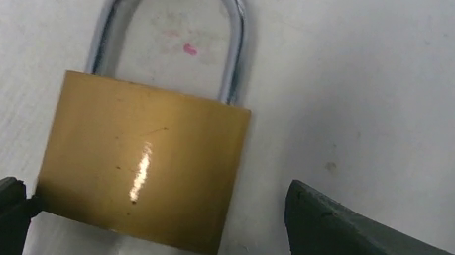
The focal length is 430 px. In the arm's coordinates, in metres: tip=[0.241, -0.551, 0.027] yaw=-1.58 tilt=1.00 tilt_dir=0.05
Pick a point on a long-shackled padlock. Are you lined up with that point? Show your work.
Long-shackled padlock: at (145, 141)
Spot straight below the gripper: (153, 188)
Error right in the image: about -0.002 m
Error up in the image: about 0.015 m
Image right, in the arm's axes = (cos(yaw), sin(yaw)) = (cos(-1.58), sin(-1.58)) = (-0.009, -1.000)
Image up, in the arm's axes = (-sin(yaw), cos(yaw)) = (1.000, -0.009)
Move = error right * image right + error up * image up = -0.002 * (-0.009, -1.000) + 0.015 * (1.000, -0.009) = (0.015, 0.002) m
Goal = tip + move = (0.241, -0.551) + (0.015, 0.002) = (0.256, -0.549) m
Length of the move = sqrt(0.015^2 + 0.002^2) = 0.015 m
Lined up (within 0.02 m)? 0.015 < 0.02, so yes
